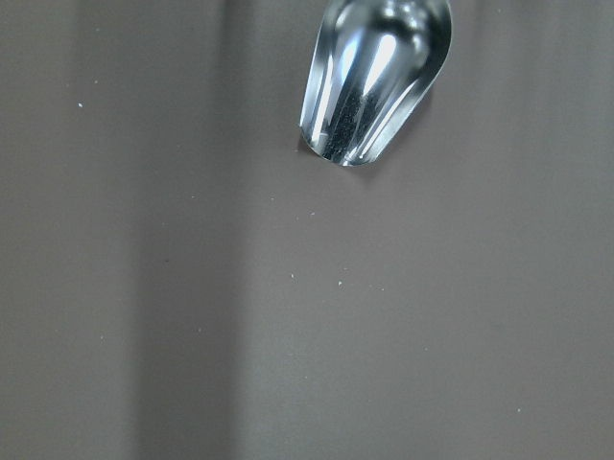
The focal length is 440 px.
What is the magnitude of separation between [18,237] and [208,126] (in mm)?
185

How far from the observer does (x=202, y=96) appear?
0.37 metres

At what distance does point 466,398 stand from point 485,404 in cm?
1.8

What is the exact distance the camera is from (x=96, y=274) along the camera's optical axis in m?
0.38

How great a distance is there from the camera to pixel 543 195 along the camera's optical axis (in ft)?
1.23

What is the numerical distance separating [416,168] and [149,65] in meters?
0.24

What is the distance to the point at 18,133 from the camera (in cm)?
36.8

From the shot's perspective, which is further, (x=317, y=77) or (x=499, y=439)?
(x=499, y=439)

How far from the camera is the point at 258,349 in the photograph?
1.245ft

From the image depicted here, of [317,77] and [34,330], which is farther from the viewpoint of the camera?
[34,330]

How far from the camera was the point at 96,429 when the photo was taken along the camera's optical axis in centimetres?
38.1

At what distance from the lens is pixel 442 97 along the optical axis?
1.214 ft

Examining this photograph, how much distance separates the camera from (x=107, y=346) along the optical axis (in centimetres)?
37.8

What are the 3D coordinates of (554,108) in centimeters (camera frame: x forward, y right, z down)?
(37.1, 20.6, -10.1)

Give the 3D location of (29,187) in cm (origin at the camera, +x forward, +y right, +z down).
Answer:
(37.1, -23.3, -3.5)

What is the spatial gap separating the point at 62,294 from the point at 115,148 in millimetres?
132

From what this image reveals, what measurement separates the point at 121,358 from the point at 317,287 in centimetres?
17.8

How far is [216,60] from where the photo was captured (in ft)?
1.20

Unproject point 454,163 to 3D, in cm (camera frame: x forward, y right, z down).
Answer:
(37.3, 12.3, -5.5)

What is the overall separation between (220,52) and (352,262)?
0.21 metres
